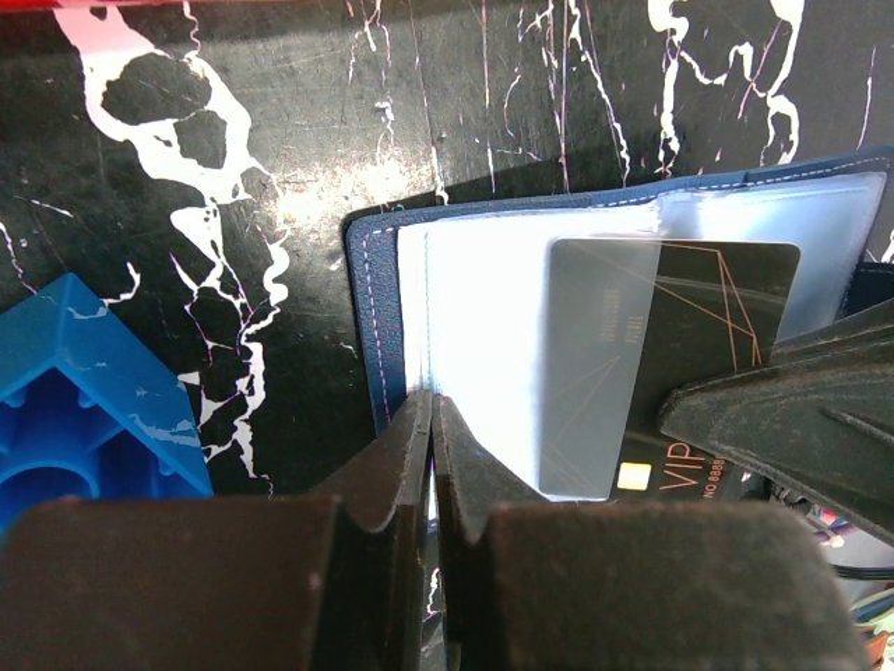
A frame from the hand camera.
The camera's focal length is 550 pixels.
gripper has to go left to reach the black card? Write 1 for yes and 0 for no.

0

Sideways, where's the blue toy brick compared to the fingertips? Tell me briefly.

4.9 cm left, approximately.

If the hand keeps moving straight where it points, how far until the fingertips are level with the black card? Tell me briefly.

Roughly 0.7 cm.

